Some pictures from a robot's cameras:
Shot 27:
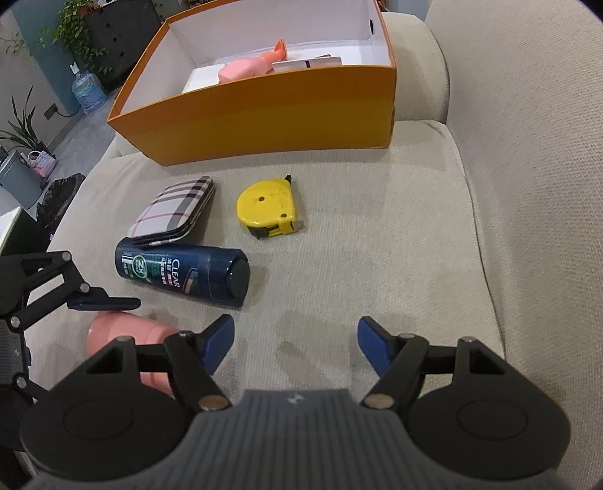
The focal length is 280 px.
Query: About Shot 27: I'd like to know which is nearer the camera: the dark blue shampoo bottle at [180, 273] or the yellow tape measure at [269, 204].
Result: The dark blue shampoo bottle is closest.
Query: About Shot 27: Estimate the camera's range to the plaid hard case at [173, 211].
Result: Its depth is about 209 mm.
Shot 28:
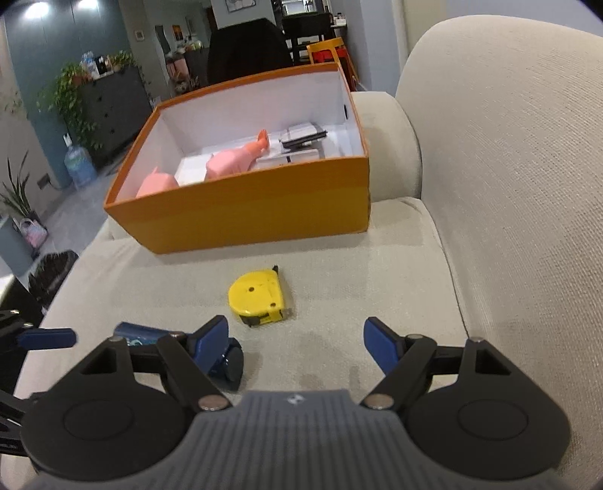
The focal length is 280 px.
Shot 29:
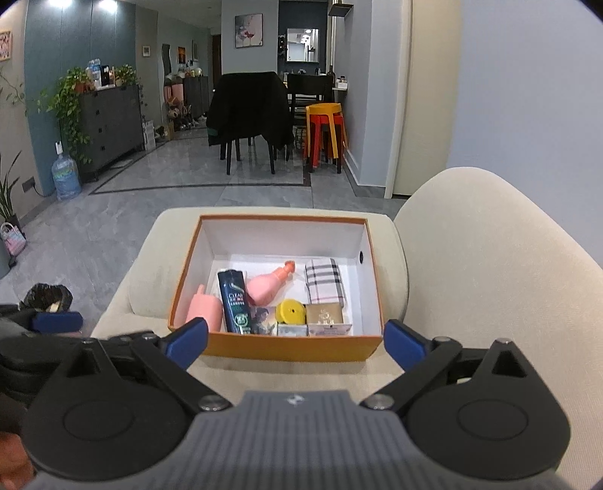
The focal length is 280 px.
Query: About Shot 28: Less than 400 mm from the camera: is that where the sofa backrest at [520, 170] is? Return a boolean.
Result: true
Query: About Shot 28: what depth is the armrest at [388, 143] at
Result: That's 397 mm.
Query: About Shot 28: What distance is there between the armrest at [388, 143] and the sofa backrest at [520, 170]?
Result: It's about 249 mm.
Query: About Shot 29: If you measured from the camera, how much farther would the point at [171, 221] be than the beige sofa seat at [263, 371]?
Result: About 224 mm.
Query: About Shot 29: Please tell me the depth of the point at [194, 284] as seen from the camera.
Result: Roughly 420 mm.
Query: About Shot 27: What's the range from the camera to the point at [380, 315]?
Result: Somewhere near 190 mm.
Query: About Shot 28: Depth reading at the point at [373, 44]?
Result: It's about 1319 mm away.
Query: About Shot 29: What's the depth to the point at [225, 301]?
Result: Approximately 410 mm.
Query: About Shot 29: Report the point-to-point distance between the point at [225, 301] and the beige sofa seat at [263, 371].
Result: ~120 mm
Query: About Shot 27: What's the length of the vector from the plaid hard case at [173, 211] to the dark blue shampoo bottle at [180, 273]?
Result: Somewhere around 53 mm.
